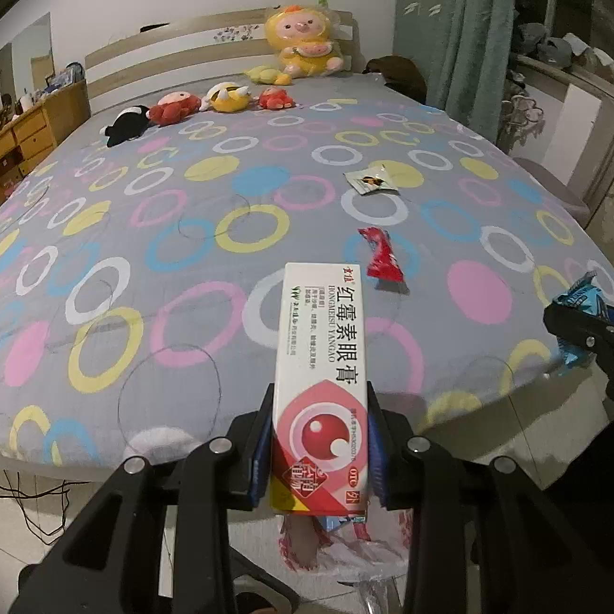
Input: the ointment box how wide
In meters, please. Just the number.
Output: 0.033
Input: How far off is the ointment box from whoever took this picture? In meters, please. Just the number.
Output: 0.101
